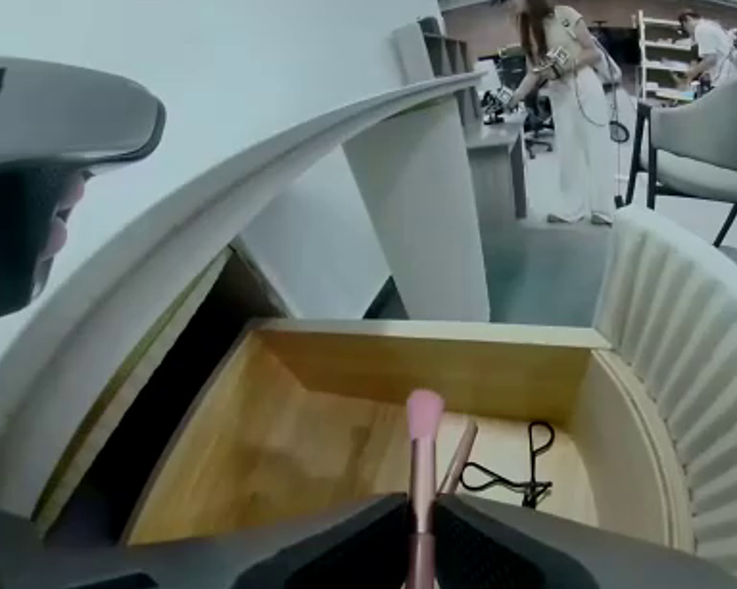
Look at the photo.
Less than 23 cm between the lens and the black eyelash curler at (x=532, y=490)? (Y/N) Y
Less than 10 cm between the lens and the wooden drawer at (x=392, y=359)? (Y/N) N
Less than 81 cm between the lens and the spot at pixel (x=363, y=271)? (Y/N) N
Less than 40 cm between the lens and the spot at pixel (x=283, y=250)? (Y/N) N
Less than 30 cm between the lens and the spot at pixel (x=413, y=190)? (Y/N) N
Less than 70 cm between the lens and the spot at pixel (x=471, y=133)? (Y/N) N
